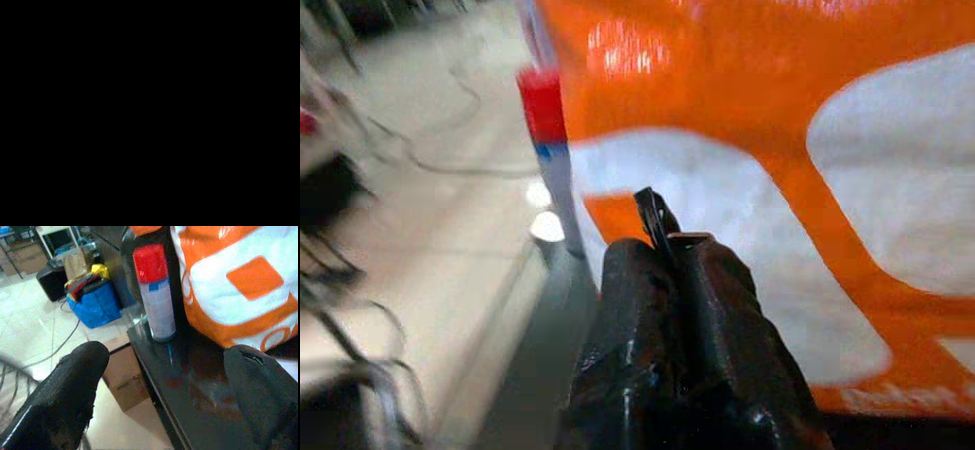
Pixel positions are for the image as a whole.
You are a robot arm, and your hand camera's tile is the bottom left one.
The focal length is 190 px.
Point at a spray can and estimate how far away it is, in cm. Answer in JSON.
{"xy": [155, 291], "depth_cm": 35.3}
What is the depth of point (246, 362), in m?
0.078
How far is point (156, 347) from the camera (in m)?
0.442
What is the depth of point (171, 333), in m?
0.425
